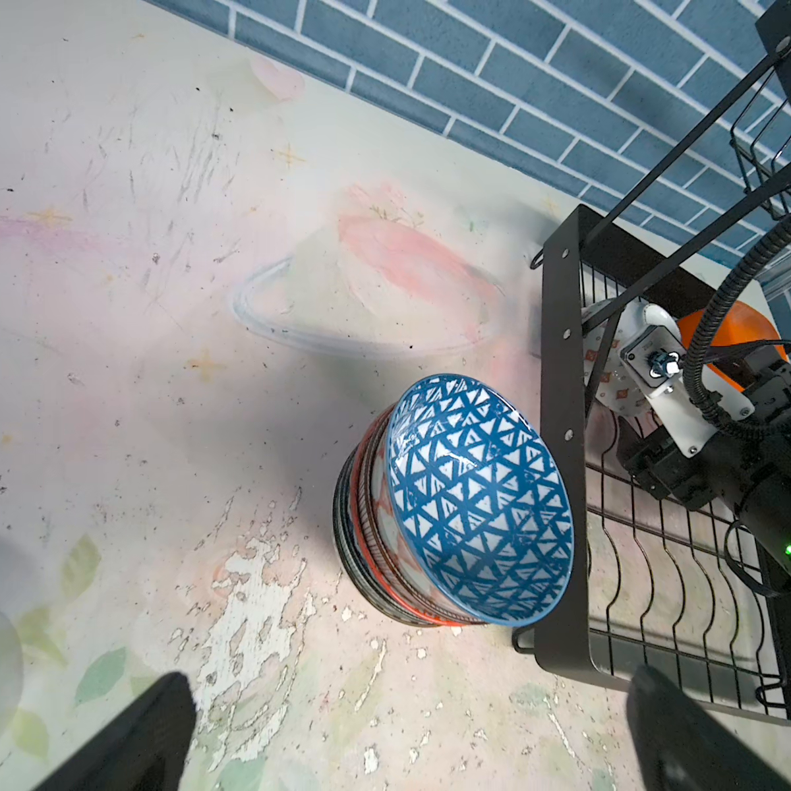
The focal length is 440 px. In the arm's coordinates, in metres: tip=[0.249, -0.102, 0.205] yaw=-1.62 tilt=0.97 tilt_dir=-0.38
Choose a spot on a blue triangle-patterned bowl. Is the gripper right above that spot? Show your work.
Blue triangle-patterned bowl: pixel (482, 509)
Going straight down, the gripper lands at: (253, 666)
Error right in the picture ≈ 0.106 m
Error up in the picture ≈ 0.077 m
Picture right, in the arm's axes = (cos(yaw), sin(yaw)) = (cos(-1.62), sin(-1.62)) = (-0.049, -0.999)
Picture up, in the arm's axes = (-sin(yaw), cos(yaw)) = (0.999, -0.049)
Move = error right · picture right + error up · picture up = 0.106 · (-0.049, -0.999) + 0.077 · (0.999, -0.049) = (0.072, -0.110) m
Goal = tip + move = (0.249, -0.102) + (0.072, -0.110) = (0.321, -0.212) m
Distance to move = √(0.072² + (-0.110)²) = 0.131 m
Lined up (within 0.02 m)? 0.131 ≥ 0.02, so no
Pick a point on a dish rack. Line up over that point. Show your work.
Dish rack: pixel (670, 614)
Going straight down, the gripper lands at: (253, 666)
Error right in the picture ≈ 0.360 m
Error up in the picture ≈ 0.034 m
Picture right, in the arm's axes = (cos(yaw), sin(yaw)) = (cos(-1.62), sin(-1.62)) = (-0.049, -0.999)
Picture up, in the arm's axes = (-sin(yaw), cos(yaw)) = (0.999, -0.049)
Move = error right · picture right + error up · picture up = 0.360 · (-0.049, -0.999) + 0.034 · (0.999, -0.049) = (0.016, -0.361) m
Goal = tip + move = (0.249, -0.102) + (0.016, -0.361) = (0.265, -0.463) m
Distance to move = √(0.016² + (-0.361)²) = 0.361 m
Lined up already (within 0.02 m)? 0.361 ≥ 0.02, so no
